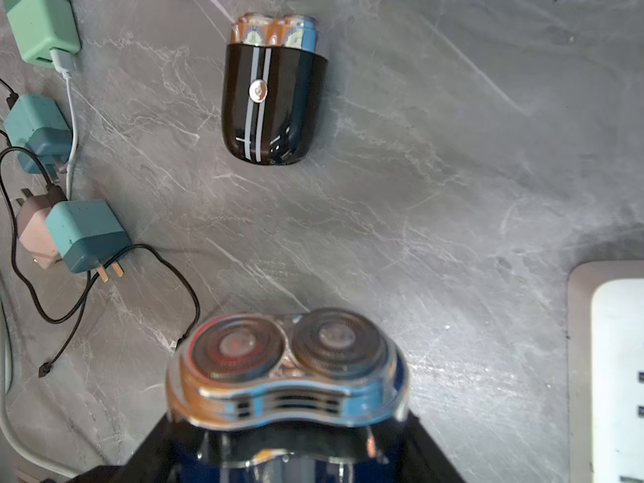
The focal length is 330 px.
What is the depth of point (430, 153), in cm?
17.0
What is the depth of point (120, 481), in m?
0.062
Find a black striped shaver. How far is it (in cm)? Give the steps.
Position in the image: (273, 101)
Endpoints: (223, 85), (321, 93)
Size in pixels = sqrt((321 - 223)**2 + (93 - 85)**2) = 98 px
Real size ~ 5.2 cm
Distance from the camera = focal length * real size / size in pixels = 330 * 5.2 / 98 = 17.5 cm
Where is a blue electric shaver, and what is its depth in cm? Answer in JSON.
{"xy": [287, 367], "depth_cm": 6.9}
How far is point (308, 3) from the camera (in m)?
0.183
